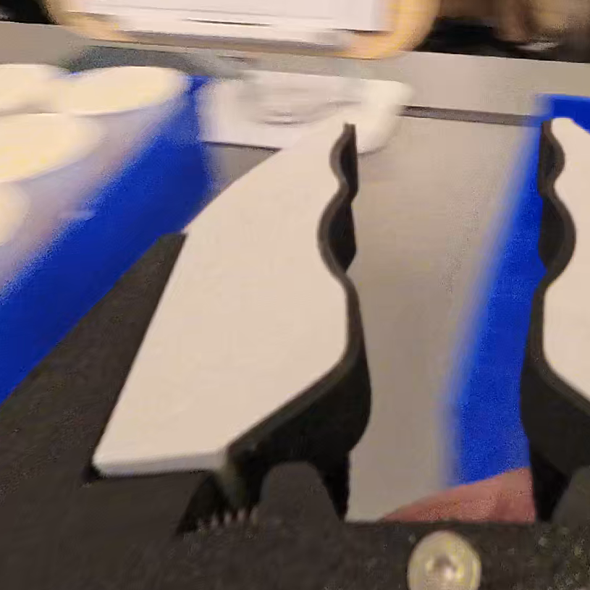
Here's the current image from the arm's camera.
For this image, determine the depth of the spot at (172, 517). Measure in meters.
=> 0.067
For this image, determine the depth of the spot at (584, 446). Measure in meters.
=> 0.068
For this image, determine the depth of the spot at (505, 475). Measure in meters.
=> 0.287
For this image, determine the depth of the spot at (476, 363). Measure in meters.
=> 0.251
For this image, determine the depth of the spot at (456, 309). Measure in meters.
=> 0.397
